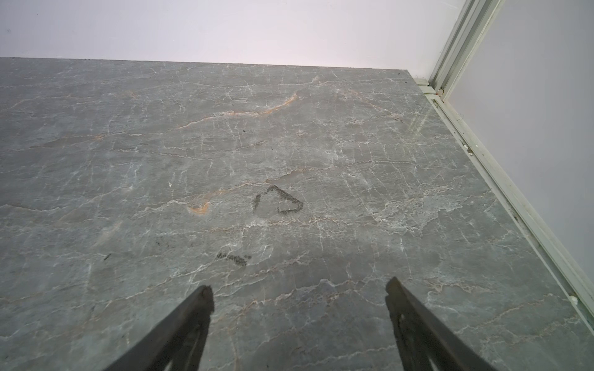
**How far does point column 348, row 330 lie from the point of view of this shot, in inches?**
5.7 in.

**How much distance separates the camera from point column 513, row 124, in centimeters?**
27.1 cm.

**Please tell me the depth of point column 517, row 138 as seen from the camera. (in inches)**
10.4 in.

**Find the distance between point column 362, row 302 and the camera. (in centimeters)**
15.6 cm.

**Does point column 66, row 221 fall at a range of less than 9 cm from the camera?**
Nope.

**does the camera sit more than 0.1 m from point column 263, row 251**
Yep.

